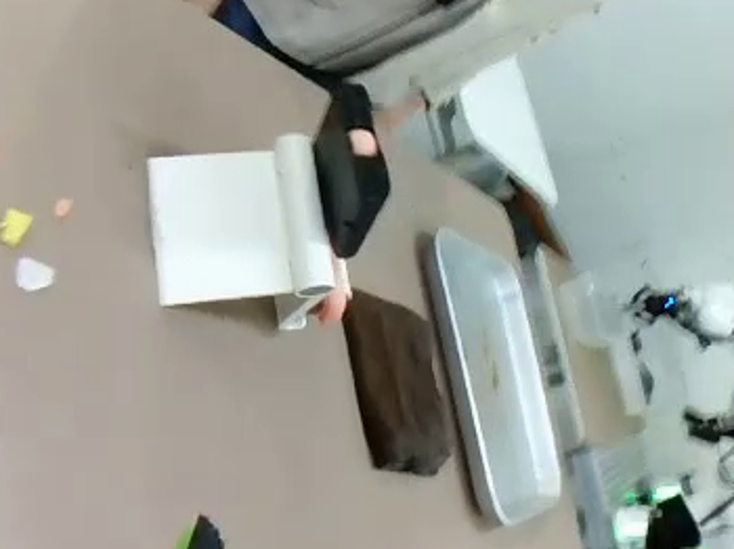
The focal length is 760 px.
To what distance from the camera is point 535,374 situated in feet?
3.55

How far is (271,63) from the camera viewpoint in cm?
68.7

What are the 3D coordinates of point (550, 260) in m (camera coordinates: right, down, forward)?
(0.573, -0.043, 2.334)

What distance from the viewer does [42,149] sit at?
1.348 ft

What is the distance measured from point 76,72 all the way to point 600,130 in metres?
3.76

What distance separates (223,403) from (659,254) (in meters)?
3.80

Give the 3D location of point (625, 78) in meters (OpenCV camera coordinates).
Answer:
(1.223, -0.930, 3.384)

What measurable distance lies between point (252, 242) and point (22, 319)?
166 millimetres

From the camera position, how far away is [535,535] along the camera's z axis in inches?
37.88

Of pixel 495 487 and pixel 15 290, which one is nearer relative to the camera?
pixel 15 290

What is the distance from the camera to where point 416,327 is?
780 mm

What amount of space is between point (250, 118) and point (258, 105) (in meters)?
0.03

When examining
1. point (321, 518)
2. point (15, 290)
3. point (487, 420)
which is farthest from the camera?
point (487, 420)

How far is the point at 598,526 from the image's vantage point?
2048mm

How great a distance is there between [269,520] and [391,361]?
240mm

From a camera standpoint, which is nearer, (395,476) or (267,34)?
(395,476)

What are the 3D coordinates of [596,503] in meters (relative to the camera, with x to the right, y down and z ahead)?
(0.664, 0.664, 2.069)

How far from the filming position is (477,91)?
139.7cm

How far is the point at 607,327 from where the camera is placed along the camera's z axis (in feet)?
8.03

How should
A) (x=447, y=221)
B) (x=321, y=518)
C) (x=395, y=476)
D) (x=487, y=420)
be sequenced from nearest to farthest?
1. (x=321, y=518)
2. (x=395, y=476)
3. (x=487, y=420)
4. (x=447, y=221)

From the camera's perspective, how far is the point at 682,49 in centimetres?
313.6

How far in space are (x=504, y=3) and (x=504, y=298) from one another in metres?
0.47

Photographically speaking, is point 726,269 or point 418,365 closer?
point 418,365
